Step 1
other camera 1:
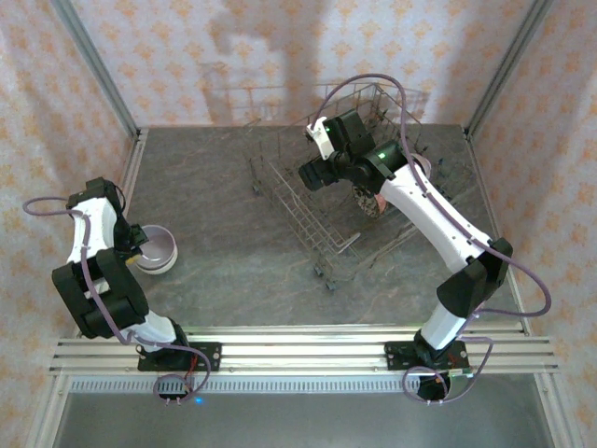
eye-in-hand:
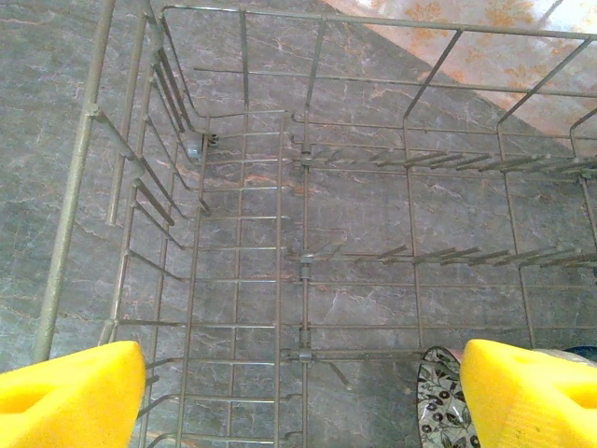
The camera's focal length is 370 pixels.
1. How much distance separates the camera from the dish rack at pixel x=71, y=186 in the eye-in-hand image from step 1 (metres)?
0.138 m
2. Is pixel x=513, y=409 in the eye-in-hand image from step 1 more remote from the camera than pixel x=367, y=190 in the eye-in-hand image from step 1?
No
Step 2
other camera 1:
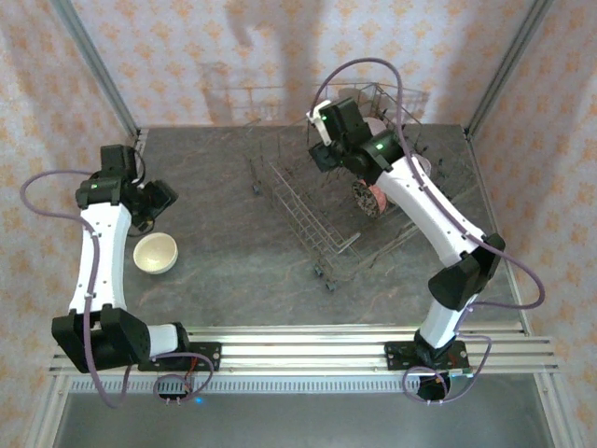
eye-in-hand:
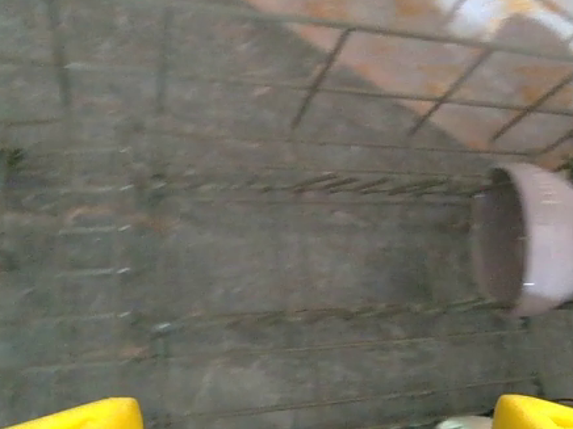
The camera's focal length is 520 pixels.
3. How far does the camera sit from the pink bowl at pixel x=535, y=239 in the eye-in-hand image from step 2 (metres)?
0.317 m
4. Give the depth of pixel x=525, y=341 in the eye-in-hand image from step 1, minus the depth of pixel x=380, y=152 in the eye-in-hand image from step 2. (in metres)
-0.119 m
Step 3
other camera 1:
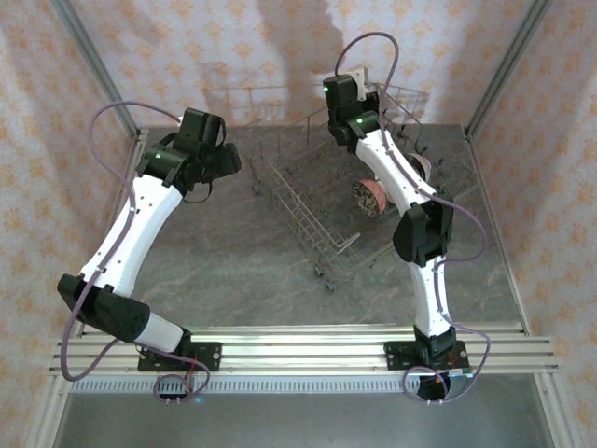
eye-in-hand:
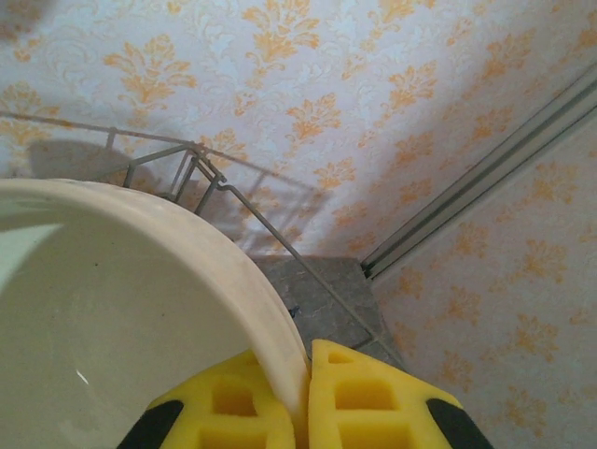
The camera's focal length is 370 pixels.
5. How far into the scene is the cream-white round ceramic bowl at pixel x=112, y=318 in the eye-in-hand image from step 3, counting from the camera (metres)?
0.123 m
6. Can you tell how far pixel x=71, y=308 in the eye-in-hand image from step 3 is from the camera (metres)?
0.121 m
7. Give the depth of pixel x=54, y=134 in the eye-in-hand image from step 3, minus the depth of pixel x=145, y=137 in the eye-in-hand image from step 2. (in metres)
-0.173 m
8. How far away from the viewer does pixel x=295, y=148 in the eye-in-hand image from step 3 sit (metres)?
0.361 m
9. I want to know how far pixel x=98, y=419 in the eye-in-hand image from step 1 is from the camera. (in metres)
0.074 m
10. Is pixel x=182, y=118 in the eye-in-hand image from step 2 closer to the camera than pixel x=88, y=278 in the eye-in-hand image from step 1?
No
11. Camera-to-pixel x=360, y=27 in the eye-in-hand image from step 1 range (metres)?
0.486 m
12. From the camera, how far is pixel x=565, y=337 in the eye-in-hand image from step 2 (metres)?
0.475 m
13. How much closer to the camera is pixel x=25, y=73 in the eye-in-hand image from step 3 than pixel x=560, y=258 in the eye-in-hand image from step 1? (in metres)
0.178 m
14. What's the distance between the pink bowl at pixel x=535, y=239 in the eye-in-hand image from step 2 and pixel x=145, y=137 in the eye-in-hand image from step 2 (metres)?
0.312 m
